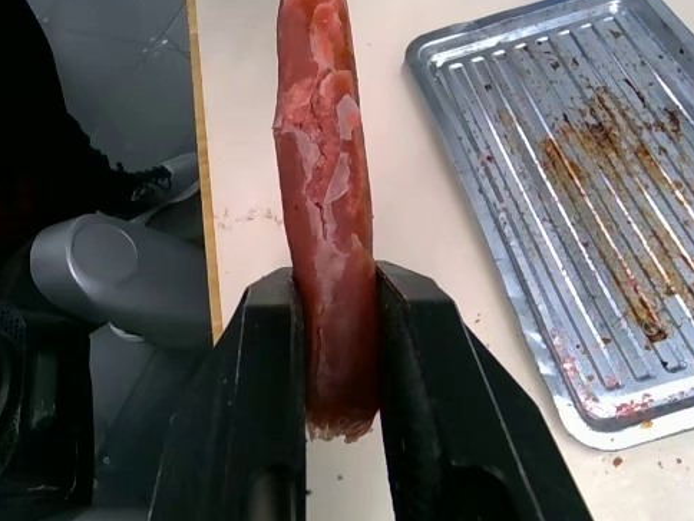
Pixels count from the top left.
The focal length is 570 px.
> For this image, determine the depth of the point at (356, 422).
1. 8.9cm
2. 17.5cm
1
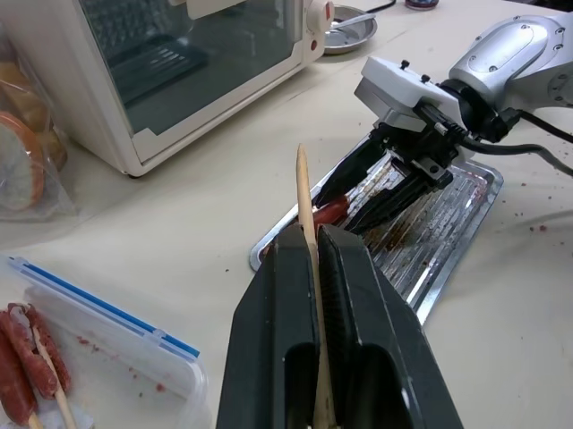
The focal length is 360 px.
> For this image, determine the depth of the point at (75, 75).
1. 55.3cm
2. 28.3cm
2
